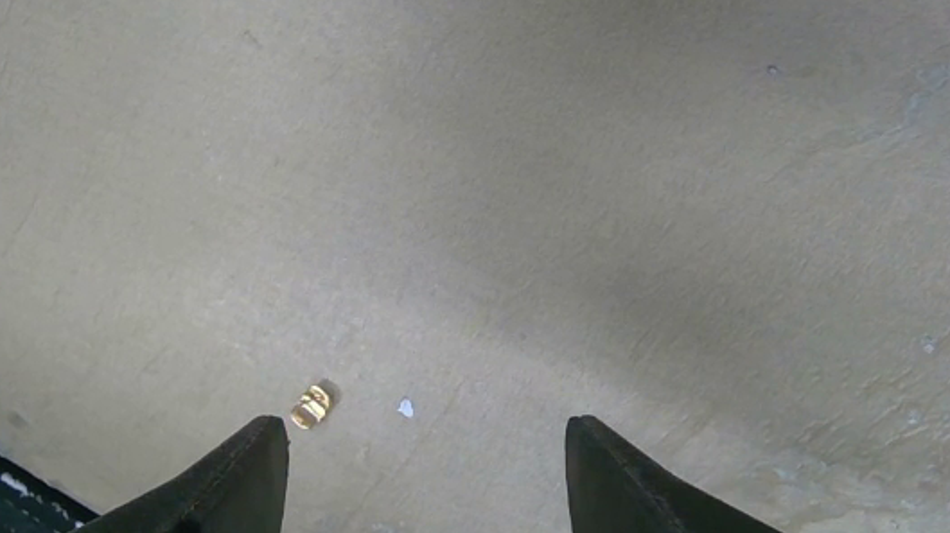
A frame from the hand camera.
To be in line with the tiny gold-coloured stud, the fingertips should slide 3.6 centimetres to the left.
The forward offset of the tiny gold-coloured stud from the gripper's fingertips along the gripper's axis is 6.3 centimetres.
